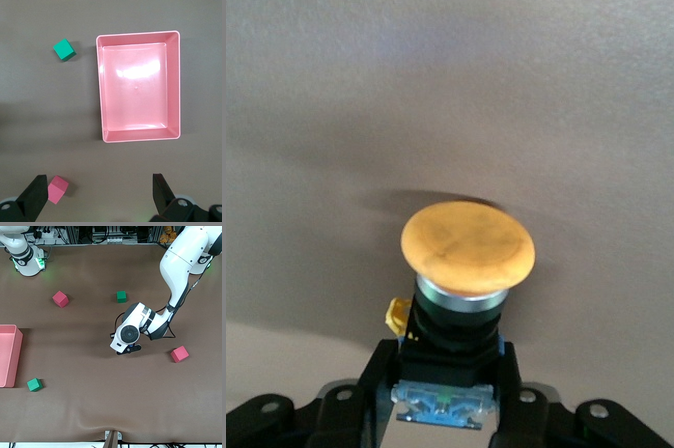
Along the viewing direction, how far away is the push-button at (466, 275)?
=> 10.9 cm.
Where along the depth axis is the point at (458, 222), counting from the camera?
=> 12.2 cm.
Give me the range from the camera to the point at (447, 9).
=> 10.3 cm.
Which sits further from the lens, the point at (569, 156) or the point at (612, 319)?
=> The point at (612, 319).
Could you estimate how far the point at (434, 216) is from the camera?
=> 12.3 cm.
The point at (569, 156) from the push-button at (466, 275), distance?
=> 4.8 cm.
